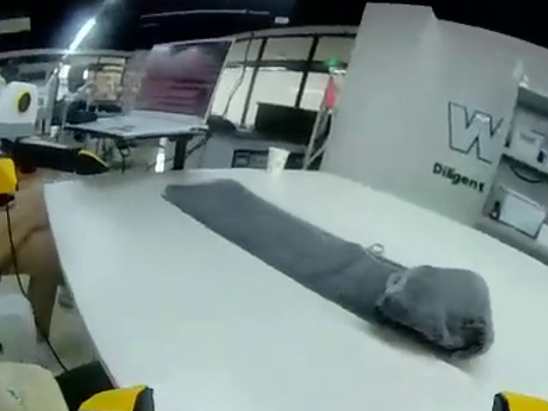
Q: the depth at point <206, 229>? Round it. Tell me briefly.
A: Measured from the camera, point <206, 229> is 0.44 m away.
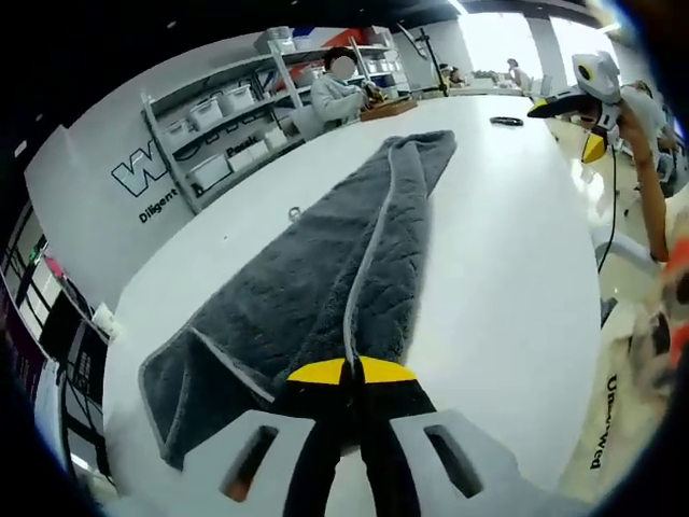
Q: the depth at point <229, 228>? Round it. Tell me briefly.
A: Measured from the camera, point <229, 228> is 0.47 m away.
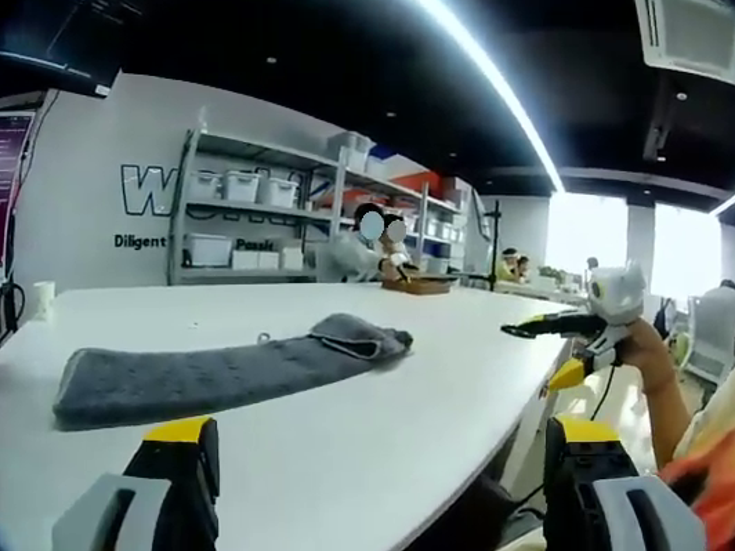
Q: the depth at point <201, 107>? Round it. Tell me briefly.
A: Measured from the camera, point <201, 107> is 2.21 m away.
